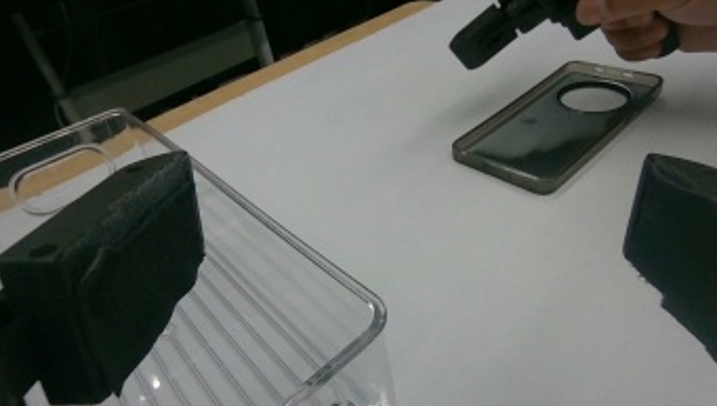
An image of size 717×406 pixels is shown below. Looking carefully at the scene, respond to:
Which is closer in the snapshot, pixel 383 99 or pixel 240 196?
pixel 240 196

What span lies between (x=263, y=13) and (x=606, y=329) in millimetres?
2426

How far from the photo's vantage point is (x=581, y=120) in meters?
0.329

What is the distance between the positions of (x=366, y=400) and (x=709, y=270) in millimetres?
109

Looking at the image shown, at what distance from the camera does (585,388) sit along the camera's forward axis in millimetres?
177

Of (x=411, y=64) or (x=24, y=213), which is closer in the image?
(x=24, y=213)

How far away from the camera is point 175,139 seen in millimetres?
425

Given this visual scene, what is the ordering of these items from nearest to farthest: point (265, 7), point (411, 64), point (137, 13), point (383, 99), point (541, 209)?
point (541, 209) → point (383, 99) → point (411, 64) → point (137, 13) → point (265, 7)

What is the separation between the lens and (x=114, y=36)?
1.704 meters

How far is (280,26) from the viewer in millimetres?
2401

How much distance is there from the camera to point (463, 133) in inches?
13.69

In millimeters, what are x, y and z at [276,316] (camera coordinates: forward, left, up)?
(234, 41, -57)

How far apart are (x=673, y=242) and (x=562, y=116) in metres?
0.290

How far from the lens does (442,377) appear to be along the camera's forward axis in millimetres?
192

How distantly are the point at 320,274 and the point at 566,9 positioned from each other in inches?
8.36

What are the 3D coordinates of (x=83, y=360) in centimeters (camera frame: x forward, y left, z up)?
(6.6, 3.8, -2.2)

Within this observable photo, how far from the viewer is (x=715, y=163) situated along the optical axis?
0.880 feet
